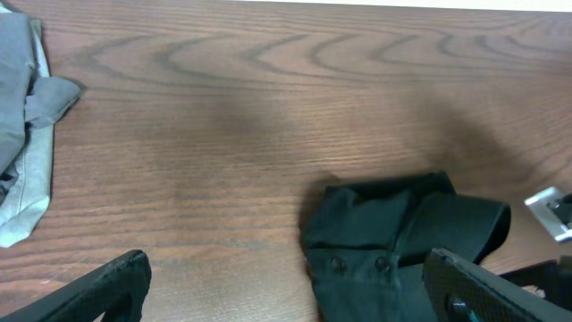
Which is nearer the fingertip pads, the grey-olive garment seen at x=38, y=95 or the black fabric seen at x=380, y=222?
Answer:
the black fabric
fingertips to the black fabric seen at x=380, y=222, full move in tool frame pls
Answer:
10.1 cm right, 12.8 cm down, 18.6 cm forward
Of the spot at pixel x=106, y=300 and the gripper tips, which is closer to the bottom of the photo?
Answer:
the spot at pixel x=106, y=300
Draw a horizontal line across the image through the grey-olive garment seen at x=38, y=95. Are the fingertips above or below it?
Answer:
below
